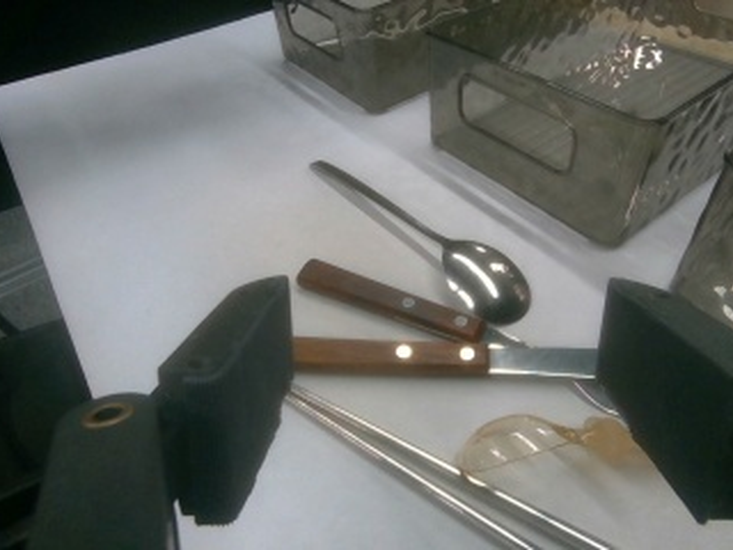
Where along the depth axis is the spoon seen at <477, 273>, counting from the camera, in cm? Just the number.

24.3

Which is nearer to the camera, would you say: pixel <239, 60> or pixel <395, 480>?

pixel <395, 480>

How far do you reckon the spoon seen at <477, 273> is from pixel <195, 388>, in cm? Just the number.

19.3

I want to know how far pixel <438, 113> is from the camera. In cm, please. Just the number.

32.0

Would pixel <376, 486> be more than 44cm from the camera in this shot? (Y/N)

N

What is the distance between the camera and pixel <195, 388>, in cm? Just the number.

6.6

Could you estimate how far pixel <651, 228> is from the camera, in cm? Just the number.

26.6

